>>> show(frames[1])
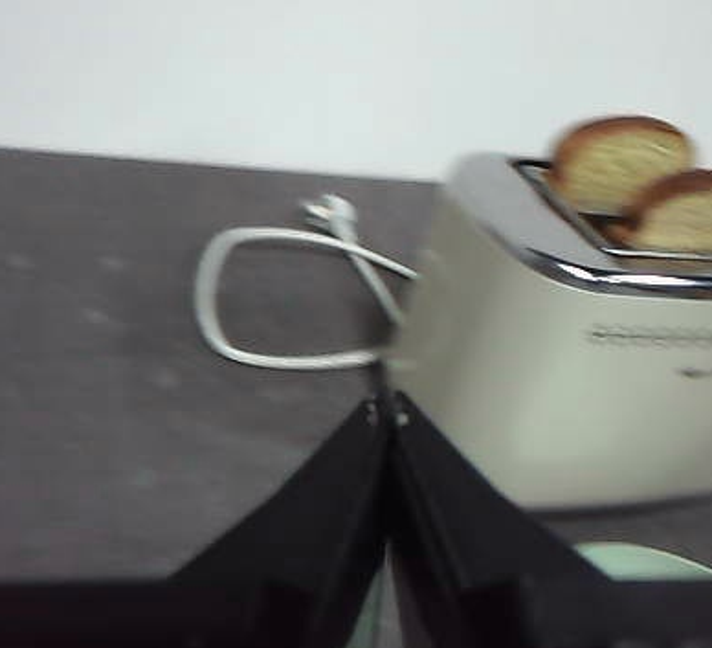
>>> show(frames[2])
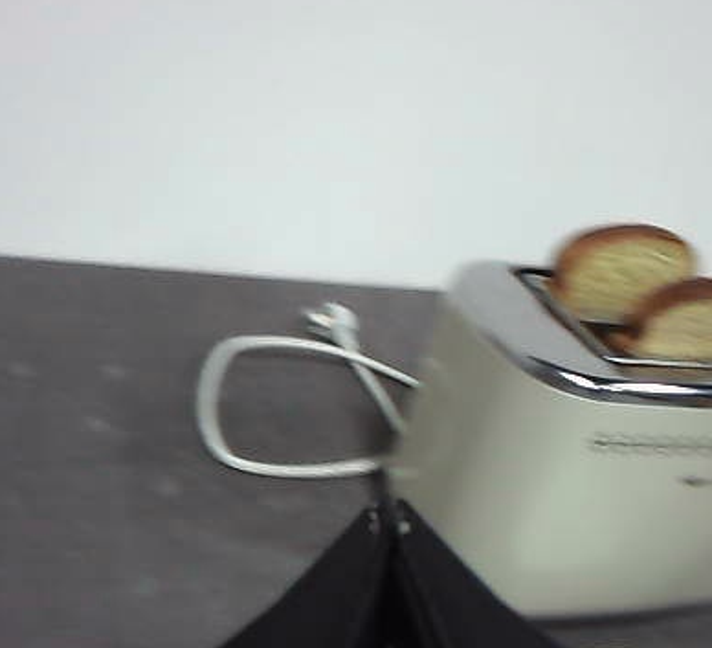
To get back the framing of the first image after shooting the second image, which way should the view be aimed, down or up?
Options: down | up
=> down
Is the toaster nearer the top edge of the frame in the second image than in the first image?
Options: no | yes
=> no
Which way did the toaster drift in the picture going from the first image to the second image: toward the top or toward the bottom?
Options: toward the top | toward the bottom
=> toward the bottom
